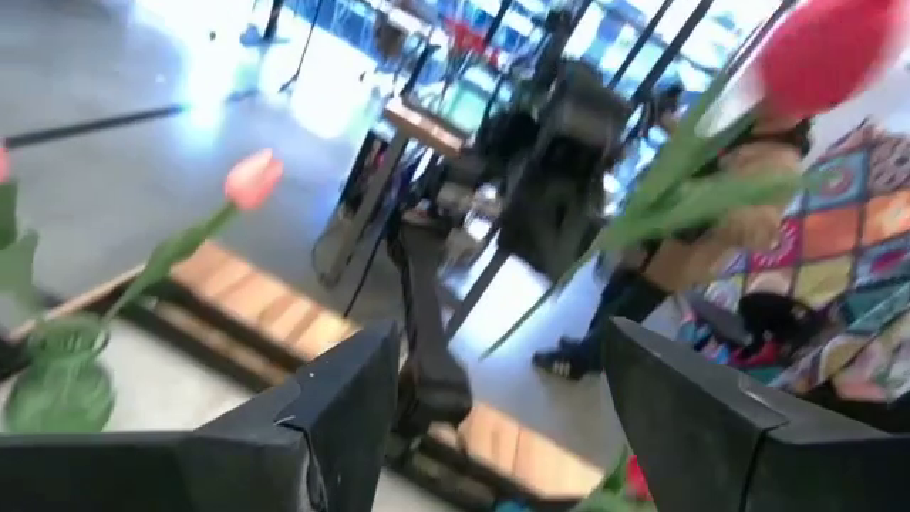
In the wrist-mounted camera's frame, is an up or a down shift needed to point at the vase at (x=61, y=396)? Format: JSON Answer: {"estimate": "down"}
How much farther forward along the approach axis is the vase at (x=61, y=396) than the fingertips in m? Format: JSON Answer: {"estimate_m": 0.213}
hmm, the vase at (x=61, y=396)... left of my hand or right? Format: JSON Answer: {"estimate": "left"}
